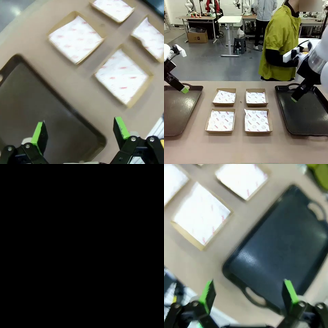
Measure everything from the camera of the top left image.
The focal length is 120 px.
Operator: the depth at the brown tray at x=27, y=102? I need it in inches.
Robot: 13.7 in
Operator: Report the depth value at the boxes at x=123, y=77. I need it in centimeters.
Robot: 36.6 cm
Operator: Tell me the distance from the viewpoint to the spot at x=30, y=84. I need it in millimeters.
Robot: 357 mm
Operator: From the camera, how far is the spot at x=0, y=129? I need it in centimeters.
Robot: 33.1 cm
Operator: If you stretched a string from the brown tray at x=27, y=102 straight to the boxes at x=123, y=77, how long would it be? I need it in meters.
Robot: 0.304 m
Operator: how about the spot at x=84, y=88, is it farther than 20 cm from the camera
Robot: Yes
